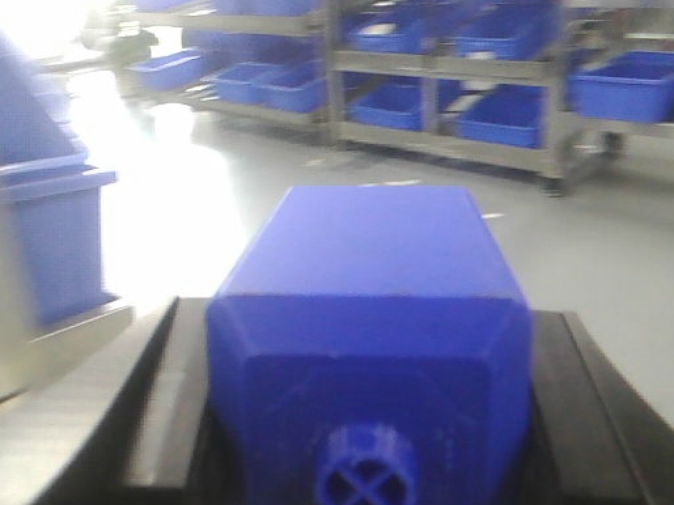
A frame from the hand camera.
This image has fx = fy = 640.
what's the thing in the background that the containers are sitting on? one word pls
Shelves
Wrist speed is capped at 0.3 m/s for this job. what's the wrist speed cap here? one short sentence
The wrist speed cap is 0.3 m/s.
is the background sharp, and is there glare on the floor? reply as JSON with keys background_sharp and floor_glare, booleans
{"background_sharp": false, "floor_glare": true}
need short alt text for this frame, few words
Blue gripper part facing storage racks
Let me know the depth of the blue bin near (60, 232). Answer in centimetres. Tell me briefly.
It's roughly 67.7 centimetres from the lens.
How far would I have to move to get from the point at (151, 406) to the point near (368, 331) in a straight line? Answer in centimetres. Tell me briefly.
Straight line: 3.1 centimetres.
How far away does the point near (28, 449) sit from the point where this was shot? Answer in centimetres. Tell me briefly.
Somewhere near 7.6 centimetres.
